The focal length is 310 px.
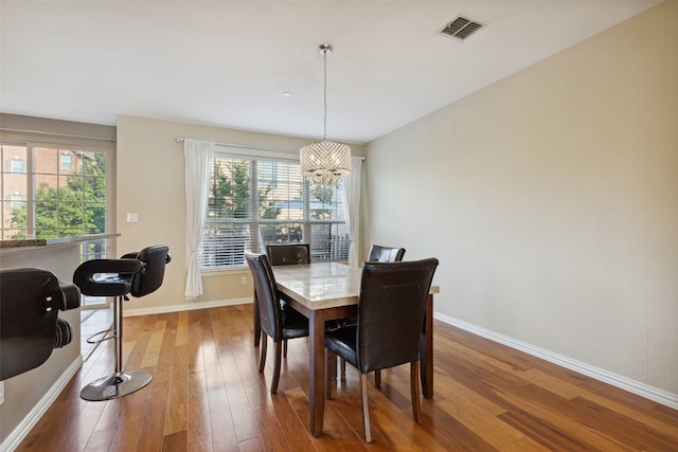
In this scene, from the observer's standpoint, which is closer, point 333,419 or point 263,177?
point 333,419

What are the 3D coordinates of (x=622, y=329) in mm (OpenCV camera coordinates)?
(2085, 764, 2295)

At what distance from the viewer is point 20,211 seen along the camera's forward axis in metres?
4.02

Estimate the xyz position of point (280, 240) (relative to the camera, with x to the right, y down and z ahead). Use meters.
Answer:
(-0.94, 0.24, 5.00)

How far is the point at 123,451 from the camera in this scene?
164cm

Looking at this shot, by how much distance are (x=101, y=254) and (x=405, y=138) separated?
4588 mm

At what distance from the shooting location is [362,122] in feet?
14.5

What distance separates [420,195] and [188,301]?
140 inches

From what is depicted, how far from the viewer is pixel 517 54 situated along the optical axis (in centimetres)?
267

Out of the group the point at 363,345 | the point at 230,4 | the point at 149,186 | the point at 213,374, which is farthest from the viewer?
the point at 149,186

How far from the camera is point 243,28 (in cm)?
229

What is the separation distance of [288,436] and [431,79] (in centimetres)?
322

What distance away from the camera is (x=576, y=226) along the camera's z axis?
2557mm

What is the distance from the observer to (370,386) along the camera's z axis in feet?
7.54

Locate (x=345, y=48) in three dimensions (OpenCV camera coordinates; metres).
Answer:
(0.06, -1.46, 2.55)

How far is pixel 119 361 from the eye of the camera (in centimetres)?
231

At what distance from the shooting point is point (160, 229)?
166 inches

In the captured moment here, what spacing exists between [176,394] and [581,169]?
3.54 meters

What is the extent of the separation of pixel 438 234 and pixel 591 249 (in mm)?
1681

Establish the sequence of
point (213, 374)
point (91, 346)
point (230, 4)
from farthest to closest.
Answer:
point (91, 346), point (213, 374), point (230, 4)

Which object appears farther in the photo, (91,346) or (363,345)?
(91,346)

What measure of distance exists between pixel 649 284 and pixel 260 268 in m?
2.70

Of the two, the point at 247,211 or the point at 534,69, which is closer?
the point at 534,69
